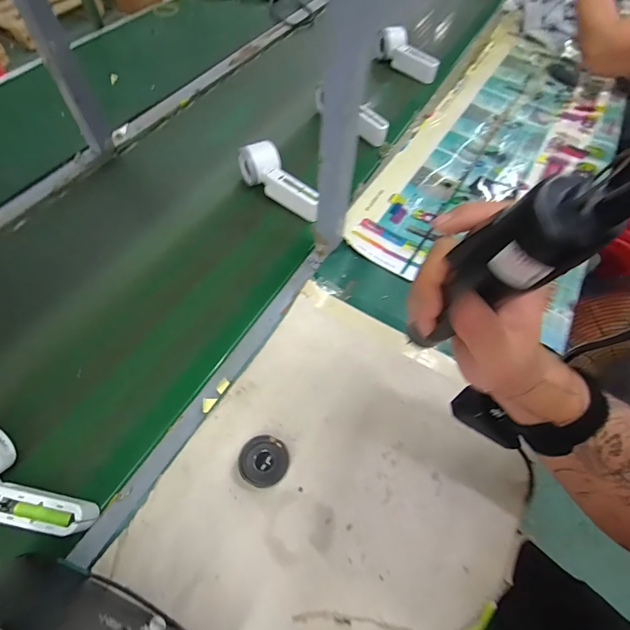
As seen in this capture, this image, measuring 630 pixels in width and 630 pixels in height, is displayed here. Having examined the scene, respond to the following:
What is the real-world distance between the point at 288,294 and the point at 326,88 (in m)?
0.24

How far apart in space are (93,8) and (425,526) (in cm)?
177.1

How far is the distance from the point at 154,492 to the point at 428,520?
27.0 centimetres

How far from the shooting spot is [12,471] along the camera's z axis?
0.36 m

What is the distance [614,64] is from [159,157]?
1026mm

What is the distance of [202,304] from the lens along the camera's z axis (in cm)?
44.6

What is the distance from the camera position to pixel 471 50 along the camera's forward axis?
0.94 meters

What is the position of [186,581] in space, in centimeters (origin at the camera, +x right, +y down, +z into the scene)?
(-11.5, 24.0, 32.5)

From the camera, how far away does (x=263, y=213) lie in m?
0.60

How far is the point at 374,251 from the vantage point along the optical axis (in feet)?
1.73

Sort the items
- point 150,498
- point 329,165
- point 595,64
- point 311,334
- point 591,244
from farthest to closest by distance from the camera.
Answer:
1. point 595,64
2. point 311,334
3. point 329,165
4. point 150,498
5. point 591,244

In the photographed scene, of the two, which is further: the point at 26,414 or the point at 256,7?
the point at 256,7

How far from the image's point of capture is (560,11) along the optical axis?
3.314ft

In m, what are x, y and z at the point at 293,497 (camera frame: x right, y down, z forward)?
(-0.022, 0.184, 0.364)

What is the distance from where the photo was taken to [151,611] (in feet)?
1.01

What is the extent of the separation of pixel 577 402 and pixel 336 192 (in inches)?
12.16

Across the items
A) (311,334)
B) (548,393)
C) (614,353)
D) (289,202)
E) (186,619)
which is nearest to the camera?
(548,393)

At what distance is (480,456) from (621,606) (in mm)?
278

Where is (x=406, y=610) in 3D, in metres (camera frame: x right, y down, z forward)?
(0.081, 0.260, 0.318)

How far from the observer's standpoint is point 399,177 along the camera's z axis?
62.5cm

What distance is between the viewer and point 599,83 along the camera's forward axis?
812 mm

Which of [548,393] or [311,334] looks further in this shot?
[311,334]

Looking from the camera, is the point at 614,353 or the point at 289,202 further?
the point at 614,353
